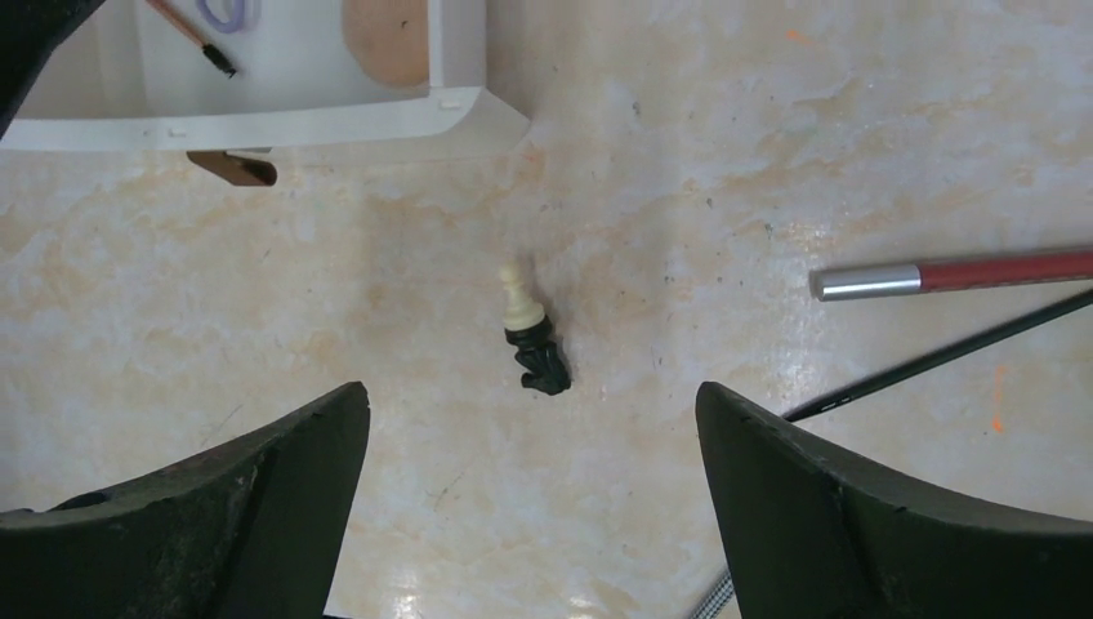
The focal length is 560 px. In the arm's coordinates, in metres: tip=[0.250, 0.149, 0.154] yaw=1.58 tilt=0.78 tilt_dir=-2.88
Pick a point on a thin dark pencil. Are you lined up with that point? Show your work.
Thin dark pencil: at (1057, 310)
Going straight down, the gripper lands at: (601, 323)
Error right in the image ≈ 0.198 m
Error up in the image ≈ 0.014 m
Image right, in the arm's axes = (cos(yaw), sin(yaw)) = (cos(1.58), sin(1.58)) = (-0.009, 1.000)
Image up, in the arm's axes = (-sin(yaw), cos(yaw)) = (-1.000, -0.009)
Move = error right * image right + error up * image up = 0.198 * (-0.009, 1.000) + 0.014 * (-1.000, -0.009) = (-0.016, 0.198) m
New position = tip + move = (0.250, 0.149) + (-0.016, 0.198) = (0.234, 0.347) m
Distance to move = sqrt((-0.016)^2 + 0.198^2) = 0.199 m
Lined up (within 0.02 m)? 0.199 >= 0.02, so no
